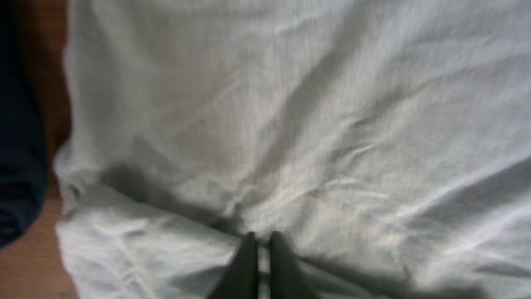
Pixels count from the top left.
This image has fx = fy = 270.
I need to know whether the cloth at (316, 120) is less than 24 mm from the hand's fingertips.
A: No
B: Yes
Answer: A
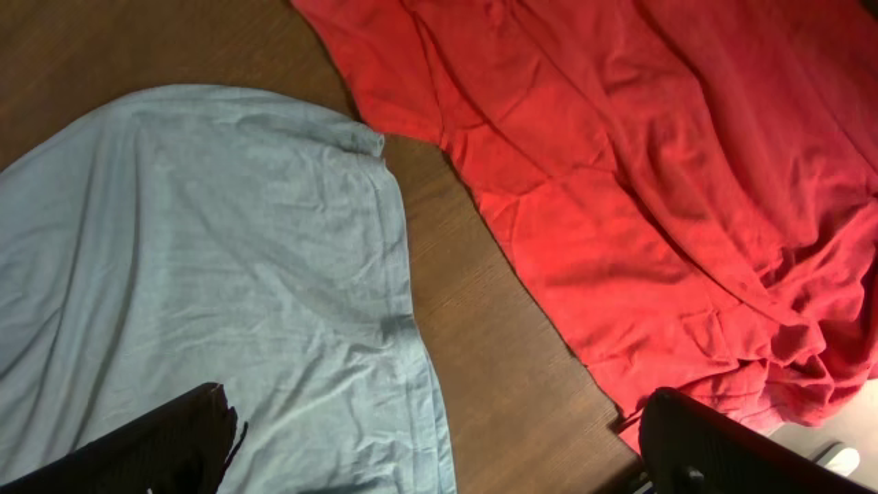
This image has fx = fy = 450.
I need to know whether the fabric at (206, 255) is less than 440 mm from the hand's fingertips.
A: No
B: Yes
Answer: B
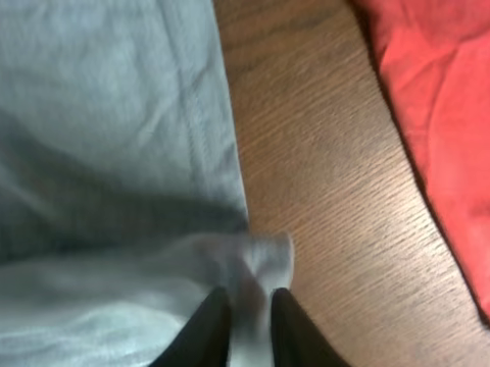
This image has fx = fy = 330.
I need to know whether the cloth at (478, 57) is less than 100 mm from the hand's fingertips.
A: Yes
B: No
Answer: B
